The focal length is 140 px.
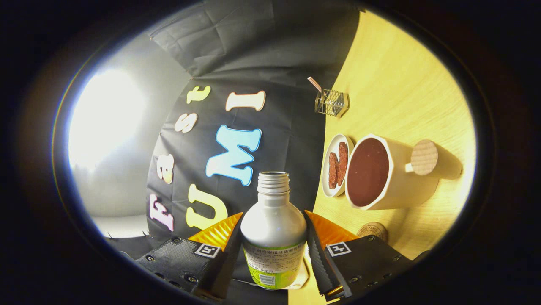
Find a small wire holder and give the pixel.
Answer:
(331, 103)

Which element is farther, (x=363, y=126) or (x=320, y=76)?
(x=320, y=76)

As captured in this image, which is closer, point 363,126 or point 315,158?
point 363,126

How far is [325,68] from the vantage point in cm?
60.2

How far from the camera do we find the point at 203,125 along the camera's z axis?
0.793 meters

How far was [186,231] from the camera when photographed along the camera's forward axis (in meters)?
0.631

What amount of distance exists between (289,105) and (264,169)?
1.401ft

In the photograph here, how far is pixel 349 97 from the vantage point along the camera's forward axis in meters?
0.326

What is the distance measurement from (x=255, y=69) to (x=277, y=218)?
1024mm

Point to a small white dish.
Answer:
(337,165)

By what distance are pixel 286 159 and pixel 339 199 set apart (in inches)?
15.28

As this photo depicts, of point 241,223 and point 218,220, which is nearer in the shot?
point 241,223

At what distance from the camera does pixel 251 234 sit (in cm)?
9.6

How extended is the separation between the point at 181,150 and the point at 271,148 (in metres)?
0.610

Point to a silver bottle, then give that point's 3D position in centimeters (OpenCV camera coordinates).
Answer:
(273,231), at (-0.1, 6.5, 9.4)

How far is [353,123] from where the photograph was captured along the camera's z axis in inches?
11.91

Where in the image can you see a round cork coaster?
(373, 231)

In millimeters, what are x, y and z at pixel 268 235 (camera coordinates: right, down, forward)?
(-5, 69, 92)

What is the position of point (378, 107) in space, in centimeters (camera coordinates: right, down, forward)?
(19.6, -10.9, 18.9)

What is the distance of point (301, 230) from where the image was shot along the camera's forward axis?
100 mm

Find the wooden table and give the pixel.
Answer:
(406, 85)

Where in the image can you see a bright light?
(105,114)

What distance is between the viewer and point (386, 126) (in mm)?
167
